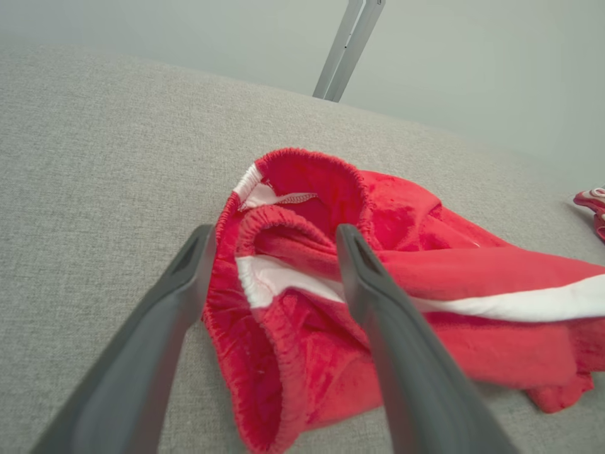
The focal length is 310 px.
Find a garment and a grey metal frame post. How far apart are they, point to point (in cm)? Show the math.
Garment: at (541, 317), depth ≈ 15.3 cm
Grey metal frame post: at (359, 24), depth ≈ 65.7 cm
Gap across the image ≈ 47.2 cm
Depth gap = 65.7 - 15.3 = 50.4 cm
Straight-line distance = √(gap across the image² + depth gap²) = √(47.2² + 50.4²) = 69.1 cm
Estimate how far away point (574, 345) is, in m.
0.174
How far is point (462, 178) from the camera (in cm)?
34.9
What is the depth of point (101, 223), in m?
0.176
